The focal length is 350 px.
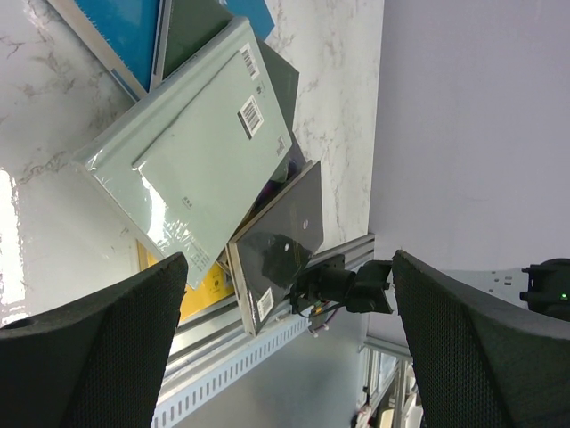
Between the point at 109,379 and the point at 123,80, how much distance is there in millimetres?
269

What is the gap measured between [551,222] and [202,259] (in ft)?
2.423

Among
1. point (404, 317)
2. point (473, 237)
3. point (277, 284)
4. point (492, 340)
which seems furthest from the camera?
point (473, 237)

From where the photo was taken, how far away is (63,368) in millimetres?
70

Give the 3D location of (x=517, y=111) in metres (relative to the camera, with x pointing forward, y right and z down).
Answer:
(0.723, 0.478, -0.218)

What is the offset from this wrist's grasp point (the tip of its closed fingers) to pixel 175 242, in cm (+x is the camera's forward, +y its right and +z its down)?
(13.6, -9.2, 0.4)

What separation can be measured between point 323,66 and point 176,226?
0.442 metres

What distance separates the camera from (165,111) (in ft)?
0.859

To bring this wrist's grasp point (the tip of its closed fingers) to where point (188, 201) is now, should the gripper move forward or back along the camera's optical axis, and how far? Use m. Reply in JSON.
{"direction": "forward", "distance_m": 0.141}

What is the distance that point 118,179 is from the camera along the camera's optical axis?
236mm

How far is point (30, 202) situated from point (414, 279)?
278 mm

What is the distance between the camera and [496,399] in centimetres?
7.1

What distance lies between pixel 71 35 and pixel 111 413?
291 millimetres

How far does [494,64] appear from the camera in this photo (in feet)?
2.416

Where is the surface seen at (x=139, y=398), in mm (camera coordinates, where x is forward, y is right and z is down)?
(103, -45, 55)

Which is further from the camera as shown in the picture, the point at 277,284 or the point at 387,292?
the point at 387,292

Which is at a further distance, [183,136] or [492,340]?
[183,136]

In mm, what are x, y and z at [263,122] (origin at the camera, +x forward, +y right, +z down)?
(371, -29, -98)

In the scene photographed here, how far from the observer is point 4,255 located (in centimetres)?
25.0

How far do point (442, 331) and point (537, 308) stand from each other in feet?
1.357

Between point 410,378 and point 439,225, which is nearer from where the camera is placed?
point 439,225

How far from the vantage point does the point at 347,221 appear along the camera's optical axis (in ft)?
2.525

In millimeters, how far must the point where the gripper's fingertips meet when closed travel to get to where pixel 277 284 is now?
321

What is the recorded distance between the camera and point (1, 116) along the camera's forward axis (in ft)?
0.784

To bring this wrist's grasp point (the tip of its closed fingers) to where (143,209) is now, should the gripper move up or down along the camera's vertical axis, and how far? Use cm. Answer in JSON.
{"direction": "up", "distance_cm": 2.3}

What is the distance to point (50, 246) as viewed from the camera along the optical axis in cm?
27.4

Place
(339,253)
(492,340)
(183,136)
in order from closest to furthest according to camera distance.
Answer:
(492,340) < (183,136) < (339,253)
